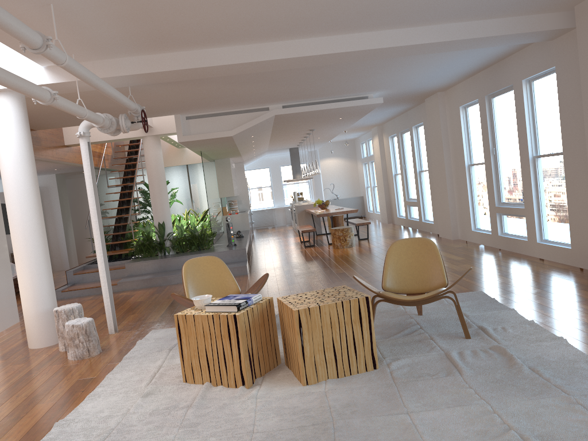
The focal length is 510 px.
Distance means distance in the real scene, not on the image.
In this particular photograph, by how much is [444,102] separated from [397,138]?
336 centimetres

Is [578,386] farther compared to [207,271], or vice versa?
[207,271]

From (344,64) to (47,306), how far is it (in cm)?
428

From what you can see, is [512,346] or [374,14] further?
[374,14]

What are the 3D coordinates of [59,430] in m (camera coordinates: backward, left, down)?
(-3.14, 1.45, 1.30)

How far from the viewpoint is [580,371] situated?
308 centimetres

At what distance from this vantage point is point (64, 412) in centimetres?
344

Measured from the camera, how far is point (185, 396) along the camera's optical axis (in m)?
3.45

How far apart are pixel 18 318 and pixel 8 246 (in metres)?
6.39

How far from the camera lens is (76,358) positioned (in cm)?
463

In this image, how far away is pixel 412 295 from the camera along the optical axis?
14.5 feet

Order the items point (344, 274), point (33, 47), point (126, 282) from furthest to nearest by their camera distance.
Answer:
point (126, 282), point (344, 274), point (33, 47)

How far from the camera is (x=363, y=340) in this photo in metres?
3.47

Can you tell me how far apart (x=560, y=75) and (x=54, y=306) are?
611cm

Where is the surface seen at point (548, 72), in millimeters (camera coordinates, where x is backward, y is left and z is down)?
(-6128, -3058, -1786)

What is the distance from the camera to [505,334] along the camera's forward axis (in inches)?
154

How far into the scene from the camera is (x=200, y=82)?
6.15 metres

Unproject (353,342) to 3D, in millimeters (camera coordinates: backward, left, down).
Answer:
(-3827, -447, 917)

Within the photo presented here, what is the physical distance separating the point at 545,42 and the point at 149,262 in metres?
6.76

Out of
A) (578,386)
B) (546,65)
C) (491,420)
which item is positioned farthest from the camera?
(546,65)

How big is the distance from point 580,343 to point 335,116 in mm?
6653

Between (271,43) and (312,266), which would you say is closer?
(271,43)

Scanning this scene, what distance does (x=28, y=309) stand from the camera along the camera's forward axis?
5.20 metres
